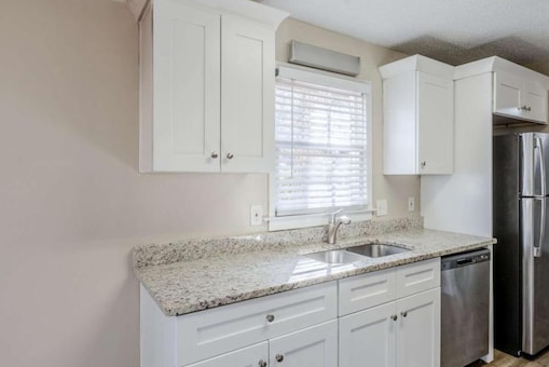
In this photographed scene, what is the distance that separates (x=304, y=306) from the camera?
164 centimetres

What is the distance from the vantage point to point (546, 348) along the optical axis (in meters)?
2.69

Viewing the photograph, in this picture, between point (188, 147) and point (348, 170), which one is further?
point (348, 170)

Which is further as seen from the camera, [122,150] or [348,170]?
[348,170]

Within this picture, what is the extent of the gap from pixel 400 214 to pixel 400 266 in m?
1.05

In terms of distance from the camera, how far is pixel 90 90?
5.83ft

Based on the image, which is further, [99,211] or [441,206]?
[441,206]

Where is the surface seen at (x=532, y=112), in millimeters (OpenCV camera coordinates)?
(2186, -599, 2869)

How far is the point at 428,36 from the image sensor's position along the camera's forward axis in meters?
2.61

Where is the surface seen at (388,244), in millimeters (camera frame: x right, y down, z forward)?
(813, 431, 2469)

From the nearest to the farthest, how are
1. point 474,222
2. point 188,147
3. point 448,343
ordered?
point 188,147 < point 448,343 < point 474,222

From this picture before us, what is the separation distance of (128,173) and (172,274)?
1.85ft

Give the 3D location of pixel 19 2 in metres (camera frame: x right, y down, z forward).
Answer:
(-1.12, -0.80, 1.64)

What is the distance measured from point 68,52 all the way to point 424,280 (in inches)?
89.1

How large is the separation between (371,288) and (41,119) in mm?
1805

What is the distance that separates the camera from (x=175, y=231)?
6.51 ft

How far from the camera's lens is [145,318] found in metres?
1.80

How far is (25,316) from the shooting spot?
1.65 meters

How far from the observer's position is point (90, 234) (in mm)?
1776

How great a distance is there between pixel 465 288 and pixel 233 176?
171 centimetres

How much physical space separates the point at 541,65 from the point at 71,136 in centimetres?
377

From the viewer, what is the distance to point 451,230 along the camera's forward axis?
9.37 ft

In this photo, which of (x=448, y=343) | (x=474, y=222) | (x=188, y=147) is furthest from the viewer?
(x=474, y=222)
